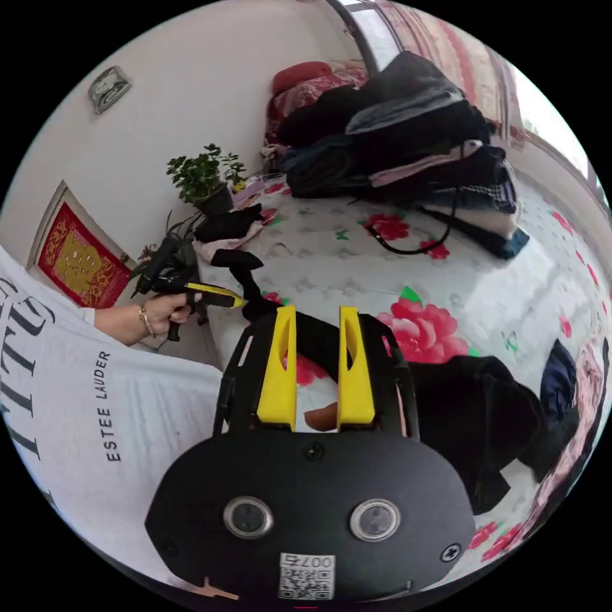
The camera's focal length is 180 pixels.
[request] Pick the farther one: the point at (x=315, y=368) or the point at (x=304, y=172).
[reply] point at (x=304, y=172)
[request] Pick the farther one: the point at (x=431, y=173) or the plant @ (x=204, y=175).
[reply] plant @ (x=204, y=175)
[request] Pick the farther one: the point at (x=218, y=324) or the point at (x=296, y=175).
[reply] point at (x=296, y=175)
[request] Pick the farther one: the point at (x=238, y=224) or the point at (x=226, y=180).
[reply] point at (x=226, y=180)
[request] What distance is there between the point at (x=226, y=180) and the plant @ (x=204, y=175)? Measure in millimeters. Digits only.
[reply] 137
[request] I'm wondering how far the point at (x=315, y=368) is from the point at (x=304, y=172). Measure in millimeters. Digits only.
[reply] 709
